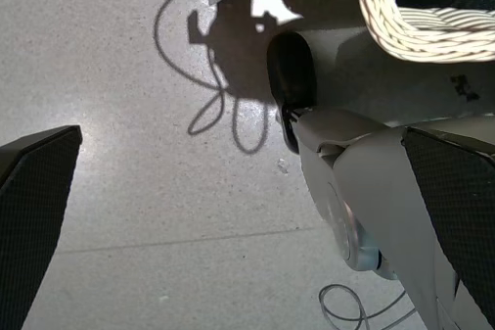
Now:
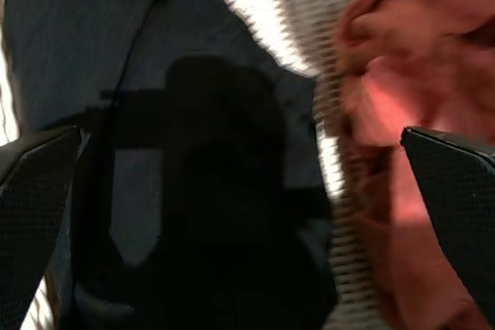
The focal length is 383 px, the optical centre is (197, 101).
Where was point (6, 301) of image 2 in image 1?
on the gripper
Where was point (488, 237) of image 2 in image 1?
on the gripper
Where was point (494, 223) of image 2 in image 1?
on the gripper
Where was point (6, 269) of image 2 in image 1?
on the gripper
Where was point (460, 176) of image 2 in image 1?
on the gripper
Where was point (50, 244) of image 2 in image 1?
on the gripper
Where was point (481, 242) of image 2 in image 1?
on the gripper
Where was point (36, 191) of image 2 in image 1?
on the gripper
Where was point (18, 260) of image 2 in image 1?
on the gripper
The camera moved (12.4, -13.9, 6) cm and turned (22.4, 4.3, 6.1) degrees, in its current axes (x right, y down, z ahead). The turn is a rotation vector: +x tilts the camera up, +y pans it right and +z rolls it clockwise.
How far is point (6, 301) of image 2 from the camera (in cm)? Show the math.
Same point in image 1: it moves with the camera, so can't triangulate
Depth: about 7.0 cm
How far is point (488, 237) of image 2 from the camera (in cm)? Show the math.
Same point in image 1: it moves with the camera, so can't triangulate
Depth: about 8.1 cm
